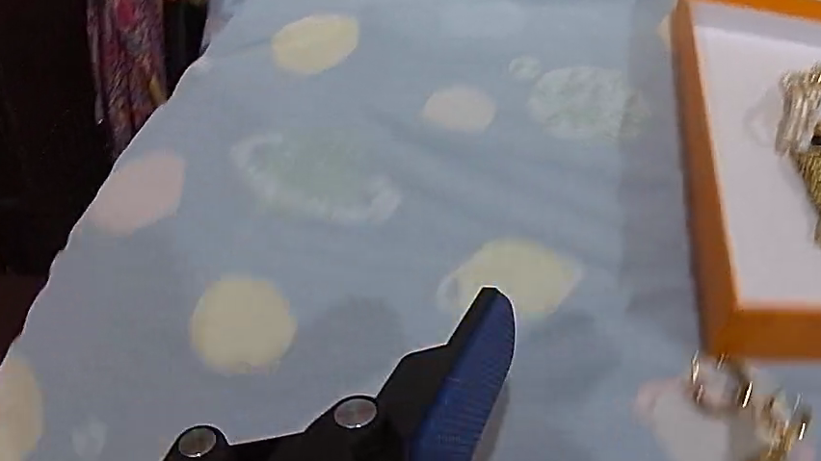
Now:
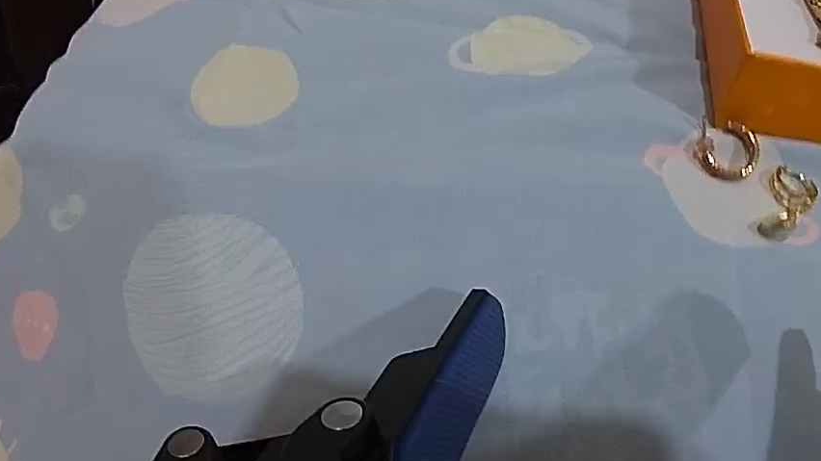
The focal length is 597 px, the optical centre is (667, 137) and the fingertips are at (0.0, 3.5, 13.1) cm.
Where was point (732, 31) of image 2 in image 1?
[722, 270]
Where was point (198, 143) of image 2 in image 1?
[200, 382]
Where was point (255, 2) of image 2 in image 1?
[243, 222]
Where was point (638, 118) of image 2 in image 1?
[629, 358]
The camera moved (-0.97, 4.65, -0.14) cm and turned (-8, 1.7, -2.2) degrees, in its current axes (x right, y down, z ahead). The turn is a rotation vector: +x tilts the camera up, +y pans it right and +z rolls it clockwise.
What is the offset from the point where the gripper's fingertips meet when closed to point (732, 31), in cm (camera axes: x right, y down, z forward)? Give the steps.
In image 1: (722, 270)
Lens distortion: small
Corrected for the turn = (722, 270) rotated by (8, -1.7, 2.2) degrees = (700, 186)
Disparity in y = 186 - 31 = 155 px
Pixels from centre = 186 - 137 = 49 px
Depth = (focal length × move down - pixels from centre × move ahead) / disparity = (597 × 4.65 - 49 × (-0.14)) / 155 = (2776.05 - (-6.86)) / 155 = 2782.91 / 155 = 18.0 cm
Right of the camera = (x - centre x) × depth / focal length = (732 - 667) × 18.0 / 597 = 2.0 cm
Down from the camera = (y - centre y) × depth / focal length = (31 - 137) × 18.0 / 597 = -3.2 cm
Offset = (right, down, depth) - fingertips = (2.0, -3.2, 18.0) - (0.0, 3.5, 13.1) = (2.0, -6.7, 4.9) cm
Would the fingertips close on that exact spot? no
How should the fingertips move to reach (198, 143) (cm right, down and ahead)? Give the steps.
In image 1: (200, 382)
Lens distortion: too large to triangulate
Depth ≈ 12.6 cm
Right of the camera ≈ -12.9 cm
Down from the camera ≈ 0.2 cm
Offset = (right, down, depth) - fingertips = (-12.9, 0.2, 12.6) - (0.0, 3.5, 13.1) = (-12.9, -3.3, -0.5) cm
Would the fingertips close on that exact spot? no
